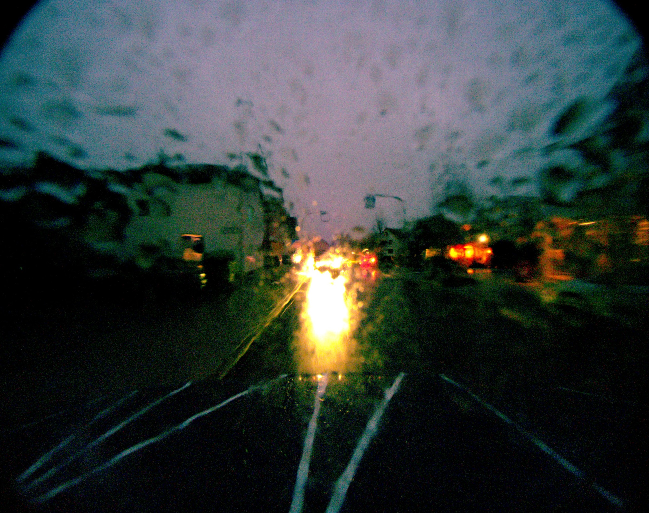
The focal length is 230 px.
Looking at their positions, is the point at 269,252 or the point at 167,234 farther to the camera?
the point at 269,252

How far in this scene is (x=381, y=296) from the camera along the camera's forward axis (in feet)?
28.9

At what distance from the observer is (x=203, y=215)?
1487 cm

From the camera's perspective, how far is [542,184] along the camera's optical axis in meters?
10.8

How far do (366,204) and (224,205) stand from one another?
9.61 meters

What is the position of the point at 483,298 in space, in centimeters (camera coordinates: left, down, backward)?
(-576, 145, -832)

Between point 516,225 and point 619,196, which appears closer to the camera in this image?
point 619,196

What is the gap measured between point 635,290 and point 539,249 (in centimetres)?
831

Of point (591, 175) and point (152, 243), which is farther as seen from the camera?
point (152, 243)

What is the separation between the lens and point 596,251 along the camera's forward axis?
331 inches

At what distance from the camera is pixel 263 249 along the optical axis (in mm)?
22833

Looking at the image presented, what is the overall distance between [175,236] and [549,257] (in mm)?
21805

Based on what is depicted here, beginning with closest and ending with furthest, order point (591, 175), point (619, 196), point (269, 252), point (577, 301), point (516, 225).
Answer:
point (577, 301) < point (619, 196) < point (591, 175) < point (269, 252) < point (516, 225)

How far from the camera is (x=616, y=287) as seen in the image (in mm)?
4417

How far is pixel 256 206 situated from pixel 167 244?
291 inches

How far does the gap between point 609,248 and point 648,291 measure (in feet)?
20.5

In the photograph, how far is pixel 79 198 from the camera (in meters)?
15.1

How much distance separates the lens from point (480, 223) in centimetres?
3727

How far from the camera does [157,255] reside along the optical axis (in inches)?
585

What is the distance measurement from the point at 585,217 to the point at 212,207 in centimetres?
1844

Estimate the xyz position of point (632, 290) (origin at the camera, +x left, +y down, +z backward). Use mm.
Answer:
(-5596, 569, -4157)

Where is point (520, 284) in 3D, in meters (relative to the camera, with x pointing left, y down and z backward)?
(-9.46, 1.26, -11.08)

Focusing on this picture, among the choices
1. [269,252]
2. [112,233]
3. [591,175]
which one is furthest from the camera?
[269,252]
